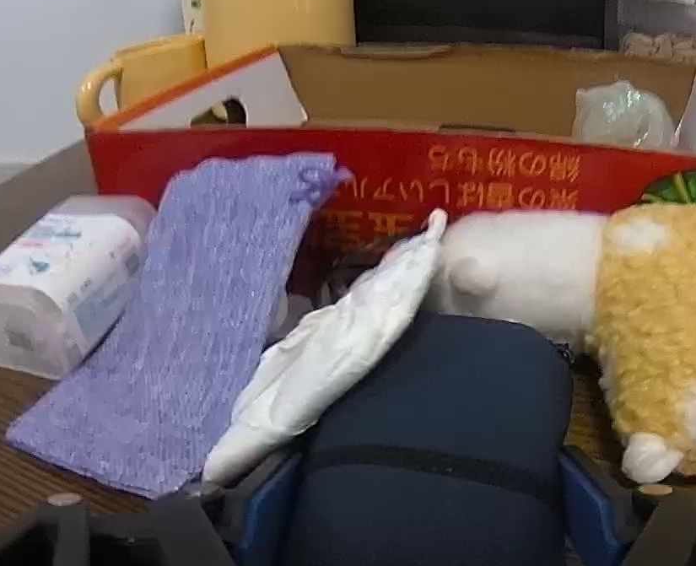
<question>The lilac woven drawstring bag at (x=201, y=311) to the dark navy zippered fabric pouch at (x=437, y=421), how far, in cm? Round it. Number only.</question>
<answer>11</answer>
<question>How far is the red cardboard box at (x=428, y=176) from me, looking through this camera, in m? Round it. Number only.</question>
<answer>0.25</answer>
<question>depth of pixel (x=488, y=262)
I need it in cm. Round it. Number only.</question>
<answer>20</answer>
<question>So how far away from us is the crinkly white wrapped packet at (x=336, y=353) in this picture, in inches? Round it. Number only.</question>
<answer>6</answer>
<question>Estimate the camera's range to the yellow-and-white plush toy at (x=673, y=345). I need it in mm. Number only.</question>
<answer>151</answer>
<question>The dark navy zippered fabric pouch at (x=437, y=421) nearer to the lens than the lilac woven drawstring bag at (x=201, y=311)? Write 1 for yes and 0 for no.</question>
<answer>1</answer>
